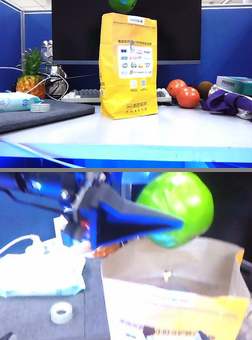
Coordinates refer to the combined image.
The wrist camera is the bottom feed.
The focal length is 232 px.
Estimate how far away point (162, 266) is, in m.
0.330
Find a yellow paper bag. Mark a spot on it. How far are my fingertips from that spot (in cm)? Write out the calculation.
Where the fingertips would meet: at (106, 335), depth ≈ 9.6 cm
Yellow paper bag: at (176, 292), depth ≈ 23.6 cm
Forward = object depth - fingertip depth = 23.6 - 9.6 = 14.0 cm
Right of the fingertips ≈ 5.8 cm
Down from the fingertips ≈ 1.1 cm
Straight-line distance = sqrt(forward^2 + right^2 + down^2) = sqrt(14.0^2 + 5.8^2 + 1.1^2) = 15.2 cm
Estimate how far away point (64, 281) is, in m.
0.562
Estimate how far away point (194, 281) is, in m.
0.326
